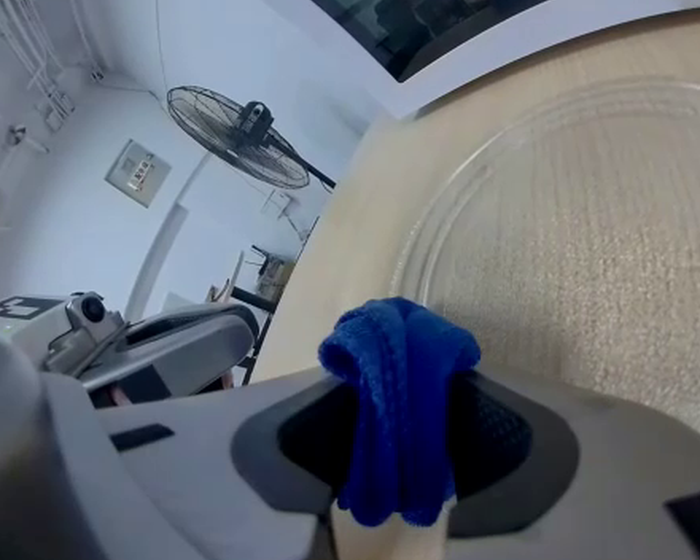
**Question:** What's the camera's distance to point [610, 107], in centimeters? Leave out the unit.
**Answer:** 6.6

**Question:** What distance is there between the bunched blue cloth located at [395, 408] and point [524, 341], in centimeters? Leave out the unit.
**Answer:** 6.1

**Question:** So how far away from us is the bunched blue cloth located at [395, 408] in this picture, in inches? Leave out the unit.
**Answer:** 3.2

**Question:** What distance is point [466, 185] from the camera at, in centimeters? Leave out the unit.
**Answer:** 14.9

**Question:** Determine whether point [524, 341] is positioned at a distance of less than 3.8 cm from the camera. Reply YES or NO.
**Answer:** NO

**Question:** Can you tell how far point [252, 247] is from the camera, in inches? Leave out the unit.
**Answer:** 98.1

